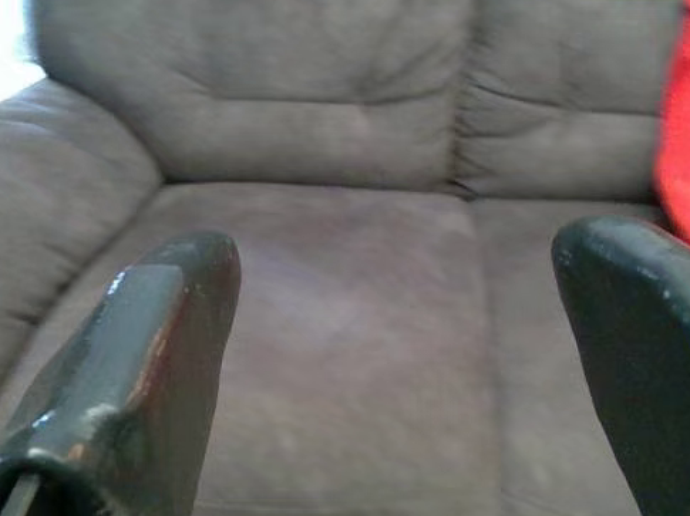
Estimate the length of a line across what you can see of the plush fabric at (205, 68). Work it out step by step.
Physical span: about 62.1 cm
Opposite edges: (41, 62), (456, 78)
Span in pixels = sqrt((456 - 41)^2 + (78 - 62)^2) = 415 px
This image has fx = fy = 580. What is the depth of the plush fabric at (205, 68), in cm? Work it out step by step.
Distance from the camera = focal length * physical span / span in pixels = 580 * 62.1 / 415 = 86.8 cm
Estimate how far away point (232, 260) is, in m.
0.095
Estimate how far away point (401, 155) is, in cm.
84.6
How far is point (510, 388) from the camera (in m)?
0.554
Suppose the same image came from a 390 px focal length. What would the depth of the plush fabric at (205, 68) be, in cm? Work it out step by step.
Distance from the camera = focal length * physical span / span in pixels = 390 * 62.1 / 415 = 58.4 cm
